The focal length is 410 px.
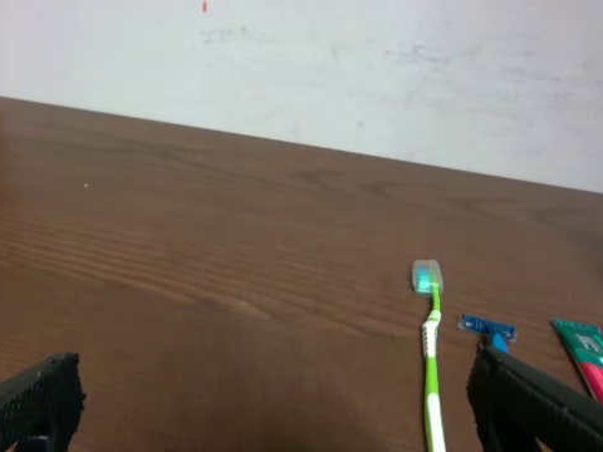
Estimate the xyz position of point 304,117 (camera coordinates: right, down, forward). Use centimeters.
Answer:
(0.3, -15.7, 59.4)

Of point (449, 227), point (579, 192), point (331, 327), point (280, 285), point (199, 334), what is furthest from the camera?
point (579, 192)

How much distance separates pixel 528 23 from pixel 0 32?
2.374ft

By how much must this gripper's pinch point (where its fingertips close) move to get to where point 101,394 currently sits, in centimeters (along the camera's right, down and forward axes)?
(-11.7, 7.2, 14.9)

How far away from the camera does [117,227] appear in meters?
0.386

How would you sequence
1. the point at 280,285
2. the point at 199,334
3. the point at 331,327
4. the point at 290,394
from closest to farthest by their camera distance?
the point at 290,394, the point at 199,334, the point at 331,327, the point at 280,285

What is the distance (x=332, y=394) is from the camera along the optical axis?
271 millimetres

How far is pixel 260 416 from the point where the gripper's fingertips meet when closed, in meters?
0.177

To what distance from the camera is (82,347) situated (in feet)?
0.885

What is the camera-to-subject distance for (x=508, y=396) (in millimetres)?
76

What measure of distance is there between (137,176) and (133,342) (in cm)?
25.1

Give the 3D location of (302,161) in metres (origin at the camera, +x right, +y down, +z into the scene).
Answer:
(-0.001, -0.089, 0.569)

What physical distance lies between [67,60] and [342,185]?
453mm

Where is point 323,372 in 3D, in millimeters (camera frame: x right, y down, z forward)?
(15, 102, 285)

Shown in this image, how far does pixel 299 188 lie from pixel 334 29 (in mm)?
214

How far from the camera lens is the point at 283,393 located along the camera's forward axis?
0.266 metres

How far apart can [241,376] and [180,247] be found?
150 mm

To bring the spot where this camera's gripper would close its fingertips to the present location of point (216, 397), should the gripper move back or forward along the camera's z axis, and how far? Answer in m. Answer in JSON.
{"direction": "forward", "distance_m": 0.161}

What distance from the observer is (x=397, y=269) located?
39.6 centimetres

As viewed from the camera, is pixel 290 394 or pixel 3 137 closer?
pixel 290 394

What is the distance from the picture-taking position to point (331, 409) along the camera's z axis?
26.1cm

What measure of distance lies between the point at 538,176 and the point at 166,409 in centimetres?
58.6

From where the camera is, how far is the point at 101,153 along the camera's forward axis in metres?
0.508

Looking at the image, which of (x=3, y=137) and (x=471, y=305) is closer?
(x=471, y=305)

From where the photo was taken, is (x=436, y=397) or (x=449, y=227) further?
(x=449, y=227)

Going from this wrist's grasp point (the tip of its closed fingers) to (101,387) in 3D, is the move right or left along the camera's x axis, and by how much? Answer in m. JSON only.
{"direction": "left", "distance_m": 0.119}

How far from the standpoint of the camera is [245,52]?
553 millimetres
